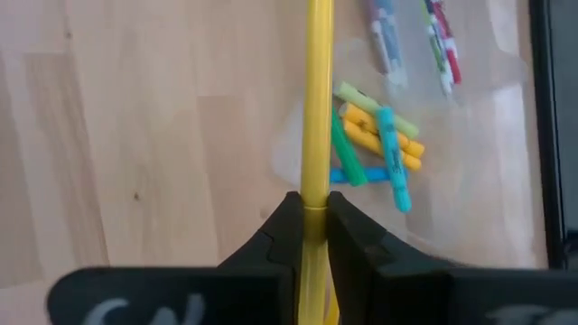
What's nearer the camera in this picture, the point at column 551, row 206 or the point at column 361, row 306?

point at column 361, row 306

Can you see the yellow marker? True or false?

true

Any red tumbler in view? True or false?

false

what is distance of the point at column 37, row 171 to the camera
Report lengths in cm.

25.4

